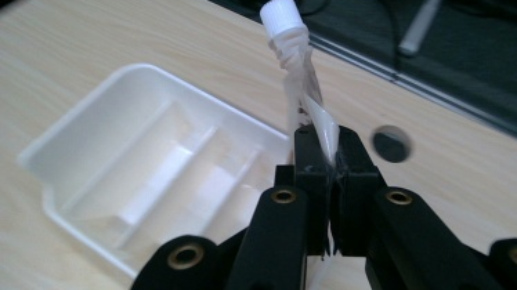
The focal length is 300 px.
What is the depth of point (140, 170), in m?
0.293
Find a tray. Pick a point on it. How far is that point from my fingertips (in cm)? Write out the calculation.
Where the fingertips would meet: at (316, 143), depth ~ 11.2 cm
Tray: at (104, 118), depth ~ 26.3 cm
Ahead = object depth - fingertip depth = 26.3 - 11.2 = 15.1 cm
Right of the fingertips ~ -17.5 cm
Down from the fingertips ~ -1.3 cm
Total distance = sqrt(ahead**2 + right**2 + down**2) = sqrt(15.1**2 + (-17.5)**2 + (-1.3)**2) = 23.2 cm
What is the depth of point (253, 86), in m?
0.378
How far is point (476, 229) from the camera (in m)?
0.303
